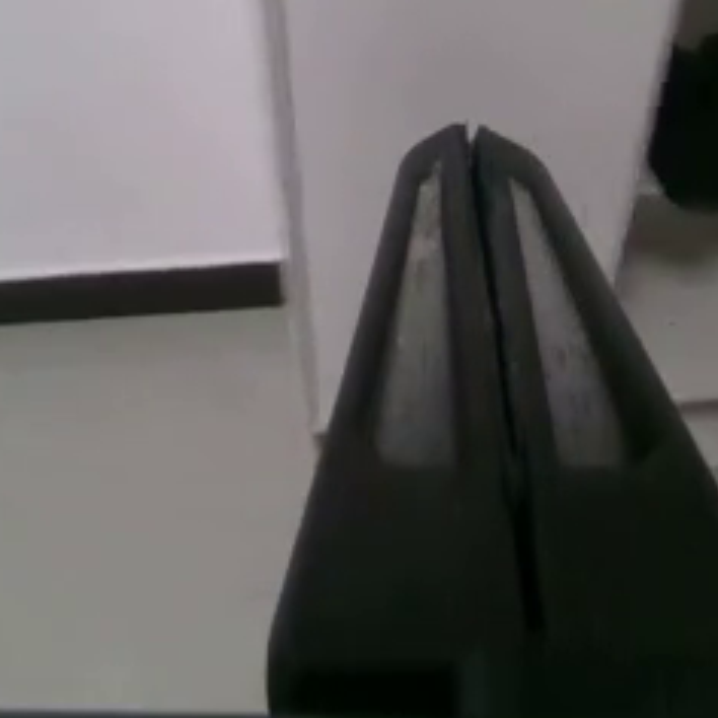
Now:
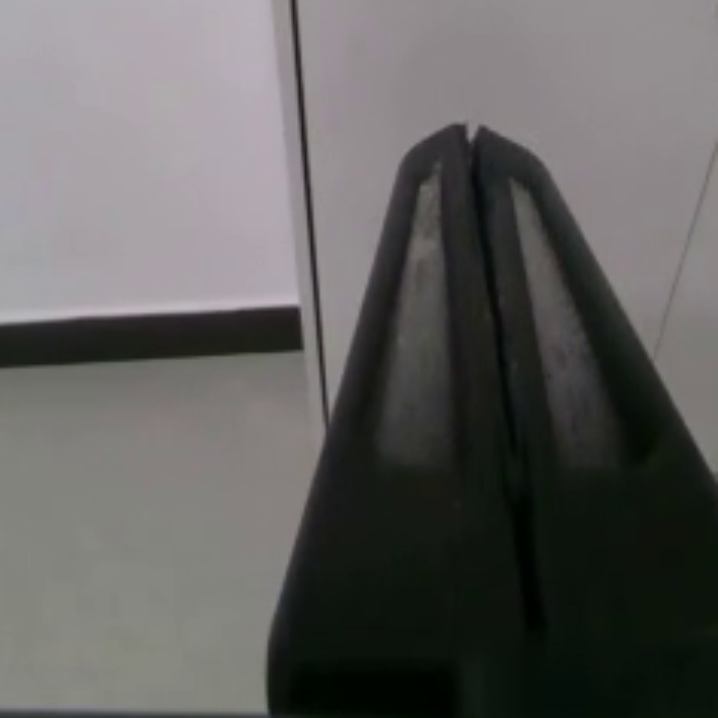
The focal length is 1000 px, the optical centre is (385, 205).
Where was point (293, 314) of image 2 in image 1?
[275, 269]
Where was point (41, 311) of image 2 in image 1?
[36, 269]
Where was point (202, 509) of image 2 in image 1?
[192, 452]
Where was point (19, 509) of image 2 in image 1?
[18, 454]
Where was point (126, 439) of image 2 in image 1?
[119, 389]
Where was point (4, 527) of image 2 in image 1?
[4, 471]
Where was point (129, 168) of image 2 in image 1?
[119, 125]
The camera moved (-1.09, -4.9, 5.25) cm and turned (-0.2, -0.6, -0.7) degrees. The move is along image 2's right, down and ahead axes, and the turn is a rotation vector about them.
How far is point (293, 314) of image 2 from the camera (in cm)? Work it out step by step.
Same point in image 1: (275, 269)
Lens distortion: small
Corrected for the turn = (275, 269) rotated by (0.2, 0.6, 0.7) degrees = (285, 264)
Shift in y = 264 − 314 = -50 px
Pixels from centre = 264 − 205 = 59 px
Depth = (focal length × move down − pixels from centre × move ahead) / shift = (1000 × (-4.9) − 59 × 5.25) / (-50) = (-4900 − 309.75) / (-50) = -5209.75 / (-50) = 104.2 cm
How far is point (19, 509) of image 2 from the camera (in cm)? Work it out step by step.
Same point in image 1: (18, 454)
Lens distortion: small
Corrected for the turn = (18, 454) rotated by (0.2, 0.6, 0.7) degrees = (27, 445)
Shift in y = 445 − 509 = -64 px
Pixels from centre = 445 − 205 = 240 px
Depth = (focal length × move down − pixels from centre × move ahead) / shift = (1000 × (-4.9) − 240 × 5.25) / (-64) = (-4900 − 1260) / (-64) = -6160 / (-64) = 96.2 cm
